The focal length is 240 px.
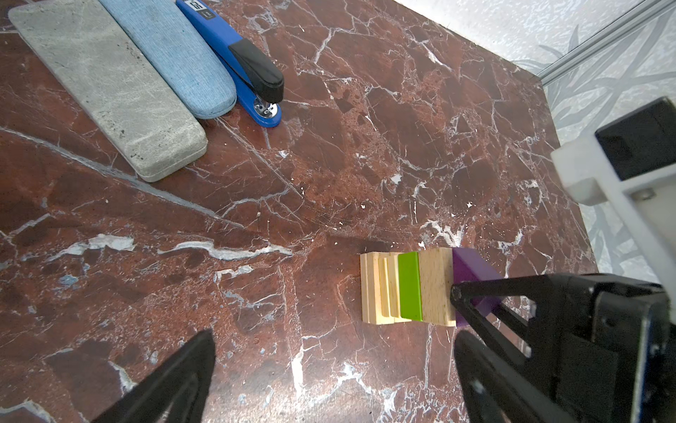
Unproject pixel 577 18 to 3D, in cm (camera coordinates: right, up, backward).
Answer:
(58.7, 43.7, -57.5)

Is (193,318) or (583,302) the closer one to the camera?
(583,302)

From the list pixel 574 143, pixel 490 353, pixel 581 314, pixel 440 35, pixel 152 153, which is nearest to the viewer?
pixel 490 353

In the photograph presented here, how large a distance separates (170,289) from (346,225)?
0.196 meters

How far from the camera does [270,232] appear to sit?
269 mm

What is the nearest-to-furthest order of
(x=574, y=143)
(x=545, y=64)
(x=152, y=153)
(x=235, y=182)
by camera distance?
1. (x=574, y=143)
2. (x=152, y=153)
3. (x=235, y=182)
4. (x=545, y=64)

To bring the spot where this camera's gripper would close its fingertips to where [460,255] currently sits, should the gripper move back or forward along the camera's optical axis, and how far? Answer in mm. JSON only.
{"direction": "forward", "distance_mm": 110}

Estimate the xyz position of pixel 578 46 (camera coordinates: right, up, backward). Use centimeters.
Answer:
(64.8, 41.1, -63.4)

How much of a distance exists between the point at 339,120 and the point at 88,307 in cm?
32.8

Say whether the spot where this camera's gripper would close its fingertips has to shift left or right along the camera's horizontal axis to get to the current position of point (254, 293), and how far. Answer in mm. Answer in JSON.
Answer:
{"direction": "left", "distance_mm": 84}

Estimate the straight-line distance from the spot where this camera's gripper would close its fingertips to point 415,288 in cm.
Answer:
15.6

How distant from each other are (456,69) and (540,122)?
0.301 metres

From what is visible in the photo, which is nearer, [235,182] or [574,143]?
[574,143]

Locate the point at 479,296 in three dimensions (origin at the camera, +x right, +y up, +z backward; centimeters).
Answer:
(9.8, -5.5, -16.3)

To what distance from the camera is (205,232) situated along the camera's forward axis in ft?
0.796

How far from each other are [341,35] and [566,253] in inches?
24.36

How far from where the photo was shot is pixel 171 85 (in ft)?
0.775

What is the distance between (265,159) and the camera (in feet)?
0.944

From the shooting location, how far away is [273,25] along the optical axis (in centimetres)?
34.3

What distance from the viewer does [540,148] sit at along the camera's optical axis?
58.3 cm

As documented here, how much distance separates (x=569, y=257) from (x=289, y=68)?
2.178ft

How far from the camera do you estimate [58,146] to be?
212mm

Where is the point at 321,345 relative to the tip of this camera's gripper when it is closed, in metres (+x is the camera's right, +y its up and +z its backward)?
(-0.015, -0.088, -0.167)

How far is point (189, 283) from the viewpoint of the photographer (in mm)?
226

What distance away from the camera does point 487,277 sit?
7.73 inches

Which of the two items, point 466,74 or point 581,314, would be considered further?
point 466,74

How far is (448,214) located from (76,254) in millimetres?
449
